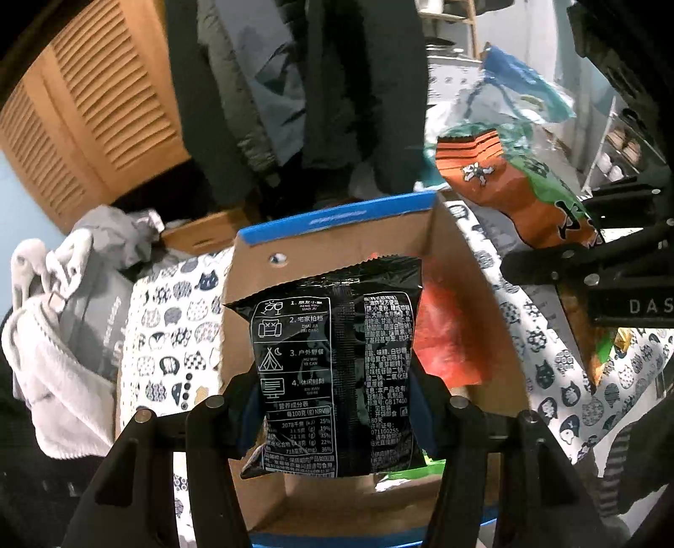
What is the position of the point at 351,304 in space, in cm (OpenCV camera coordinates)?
(0.6, 0.8, 10.1)

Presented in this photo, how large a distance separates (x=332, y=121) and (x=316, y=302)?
53.1 centimetres

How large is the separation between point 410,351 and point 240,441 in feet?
0.234

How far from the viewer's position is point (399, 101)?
1.165ft

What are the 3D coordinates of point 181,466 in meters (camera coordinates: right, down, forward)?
(-0.204, 0.243, 0.233)

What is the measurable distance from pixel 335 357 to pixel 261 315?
32 millimetres

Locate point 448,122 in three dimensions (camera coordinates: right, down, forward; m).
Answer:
(0.284, -0.404, 0.508)

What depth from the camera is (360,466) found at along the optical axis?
0.283 feet

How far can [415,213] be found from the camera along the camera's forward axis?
0.270m

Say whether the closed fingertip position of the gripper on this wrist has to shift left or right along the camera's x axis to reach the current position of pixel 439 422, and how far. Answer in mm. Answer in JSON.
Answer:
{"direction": "right", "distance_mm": 33}

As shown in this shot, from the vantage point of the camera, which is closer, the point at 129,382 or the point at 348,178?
the point at 129,382

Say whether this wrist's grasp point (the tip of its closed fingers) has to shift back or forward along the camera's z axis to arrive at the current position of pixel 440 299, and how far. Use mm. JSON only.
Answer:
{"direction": "forward", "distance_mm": 82}

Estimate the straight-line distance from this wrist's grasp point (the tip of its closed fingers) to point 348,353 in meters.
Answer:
0.037

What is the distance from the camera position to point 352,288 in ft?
0.349

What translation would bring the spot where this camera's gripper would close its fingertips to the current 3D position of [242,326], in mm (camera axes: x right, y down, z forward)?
(-88, 5, 103)

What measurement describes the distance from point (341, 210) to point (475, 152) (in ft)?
0.551

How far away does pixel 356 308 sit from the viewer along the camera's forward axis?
10.1cm

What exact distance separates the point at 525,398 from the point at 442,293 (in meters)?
0.119

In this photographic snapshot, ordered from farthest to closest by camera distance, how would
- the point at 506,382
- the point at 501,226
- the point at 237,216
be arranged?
the point at 237,216 → the point at 506,382 → the point at 501,226

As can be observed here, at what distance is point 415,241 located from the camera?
0.310 meters

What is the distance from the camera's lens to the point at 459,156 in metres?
0.104

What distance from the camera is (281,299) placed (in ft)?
0.328

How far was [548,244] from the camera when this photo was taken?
0.096 meters

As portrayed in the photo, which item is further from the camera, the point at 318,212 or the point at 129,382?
the point at 129,382

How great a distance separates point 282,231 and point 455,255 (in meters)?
0.184

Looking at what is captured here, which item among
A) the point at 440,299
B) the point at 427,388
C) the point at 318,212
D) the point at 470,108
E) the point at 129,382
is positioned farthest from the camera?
the point at 470,108
